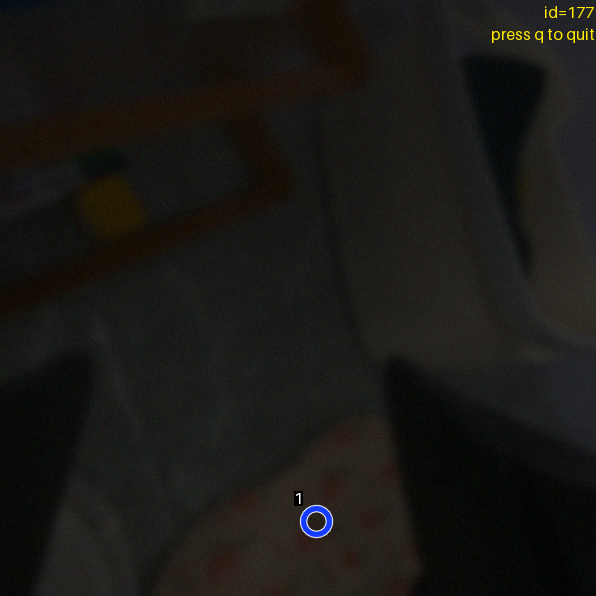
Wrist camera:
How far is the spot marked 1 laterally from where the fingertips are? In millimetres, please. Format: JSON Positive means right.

{"right_mm": 53}

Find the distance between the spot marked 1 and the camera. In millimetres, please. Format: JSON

{"result_mm": 430}

